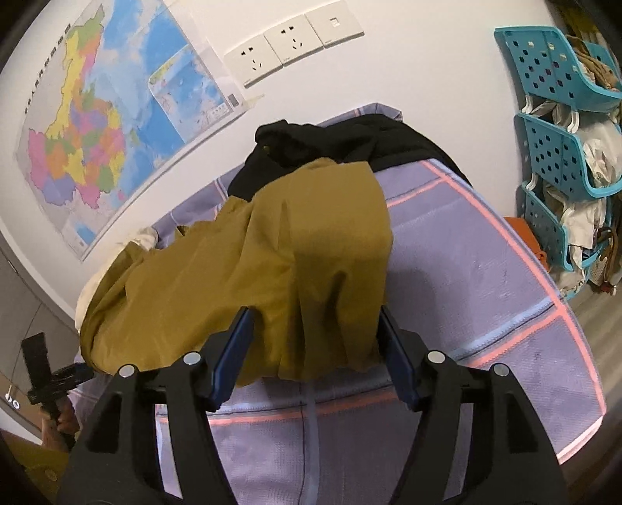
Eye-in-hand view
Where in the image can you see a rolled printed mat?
I can't spot any rolled printed mat.
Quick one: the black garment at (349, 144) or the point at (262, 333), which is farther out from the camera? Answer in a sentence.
Between the black garment at (349, 144) and the point at (262, 333), the one that lies farther from the camera is the black garment at (349, 144).
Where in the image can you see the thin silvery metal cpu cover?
I can't see the thin silvery metal cpu cover here.
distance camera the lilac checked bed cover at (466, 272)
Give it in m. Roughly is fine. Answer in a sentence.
The z-distance from the camera to the lilac checked bed cover at (466, 272) is 0.12 meters.
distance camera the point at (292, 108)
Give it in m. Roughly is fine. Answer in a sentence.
The point at (292, 108) appears at a camera distance of 0.38 meters.
